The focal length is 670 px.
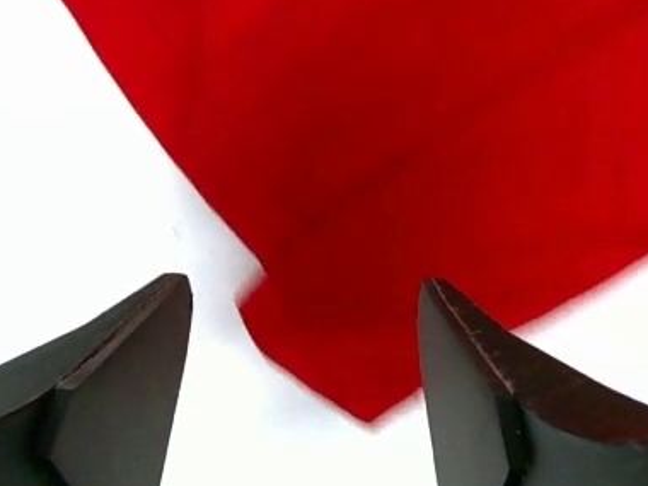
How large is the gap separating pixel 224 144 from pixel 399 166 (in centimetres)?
5.7

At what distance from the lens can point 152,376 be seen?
0.398 feet

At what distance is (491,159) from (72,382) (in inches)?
6.29

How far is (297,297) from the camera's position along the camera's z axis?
0.791 feet

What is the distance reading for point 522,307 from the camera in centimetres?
24.0

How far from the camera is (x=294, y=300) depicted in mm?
242

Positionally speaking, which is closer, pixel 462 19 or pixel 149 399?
pixel 149 399

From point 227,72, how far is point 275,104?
0.057 ft

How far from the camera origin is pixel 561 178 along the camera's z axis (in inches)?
8.50

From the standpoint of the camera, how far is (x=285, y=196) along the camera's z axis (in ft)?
0.728

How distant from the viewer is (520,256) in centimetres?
23.0

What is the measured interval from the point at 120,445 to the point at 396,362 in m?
0.161

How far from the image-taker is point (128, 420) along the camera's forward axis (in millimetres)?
108

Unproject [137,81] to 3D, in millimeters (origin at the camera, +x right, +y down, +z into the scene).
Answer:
(-57, -50, 203)

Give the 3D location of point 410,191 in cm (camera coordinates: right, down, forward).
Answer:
(2.8, -1.7, 21.9)

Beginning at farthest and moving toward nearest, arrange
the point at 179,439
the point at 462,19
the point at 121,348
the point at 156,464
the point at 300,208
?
the point at 179,439 > the point at 300,208 > the point at 462,19 > the point at 156,464 > the point at 121,348

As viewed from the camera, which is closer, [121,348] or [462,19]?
[121,348]

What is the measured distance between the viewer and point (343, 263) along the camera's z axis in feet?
0.765

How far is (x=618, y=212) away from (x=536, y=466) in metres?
0.177

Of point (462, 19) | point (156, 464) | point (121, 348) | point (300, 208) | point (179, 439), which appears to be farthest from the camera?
point (179, 439)

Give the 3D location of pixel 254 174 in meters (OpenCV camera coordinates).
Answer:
(-0.022, -0.022, 0.218)

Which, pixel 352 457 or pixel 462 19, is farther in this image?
pixel 352 457

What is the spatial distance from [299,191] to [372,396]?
0.091m
